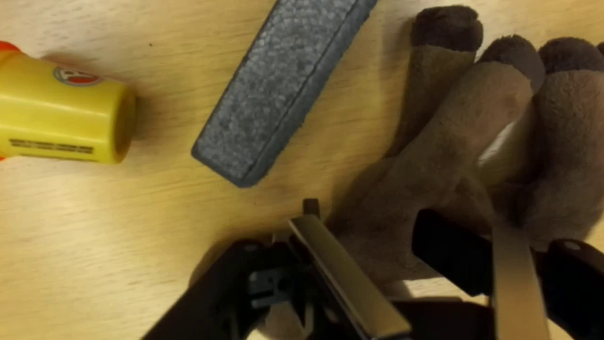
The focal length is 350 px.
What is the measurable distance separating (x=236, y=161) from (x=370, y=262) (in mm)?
77

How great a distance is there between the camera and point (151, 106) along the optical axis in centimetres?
17.8

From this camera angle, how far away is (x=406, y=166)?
0.16 meters

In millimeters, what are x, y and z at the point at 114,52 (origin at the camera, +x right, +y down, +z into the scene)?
(-93, -59, 171)

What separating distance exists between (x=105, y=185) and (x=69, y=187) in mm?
19

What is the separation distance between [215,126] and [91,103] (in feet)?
0.18

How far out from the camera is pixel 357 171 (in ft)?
0.63

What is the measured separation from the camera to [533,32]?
178mm

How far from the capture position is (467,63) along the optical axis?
15.7 centimetres

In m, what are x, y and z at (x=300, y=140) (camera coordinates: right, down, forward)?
(-0.001, -0.017, 0.186)

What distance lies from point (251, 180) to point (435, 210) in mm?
83

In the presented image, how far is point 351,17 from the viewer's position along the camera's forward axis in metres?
0.12

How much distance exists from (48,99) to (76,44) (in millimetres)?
49

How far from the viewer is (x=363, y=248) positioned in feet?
0.52

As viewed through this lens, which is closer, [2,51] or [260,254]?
[260,254]

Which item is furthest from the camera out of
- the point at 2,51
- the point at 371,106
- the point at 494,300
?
the point at 371,106

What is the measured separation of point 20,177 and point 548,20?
0.29m

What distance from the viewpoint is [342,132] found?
0.612 ft

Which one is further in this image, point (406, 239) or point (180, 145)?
point (180, 145)

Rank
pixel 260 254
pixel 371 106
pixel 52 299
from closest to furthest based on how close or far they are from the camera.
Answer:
pixel 260 254 → pixel 371 106 → pixel 52 299

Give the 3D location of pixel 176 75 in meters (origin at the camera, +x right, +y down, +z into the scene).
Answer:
(-0.064, -0.049, 0.175)

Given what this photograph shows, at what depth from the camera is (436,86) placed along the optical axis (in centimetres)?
16.3

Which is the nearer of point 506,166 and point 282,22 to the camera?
point 282,22
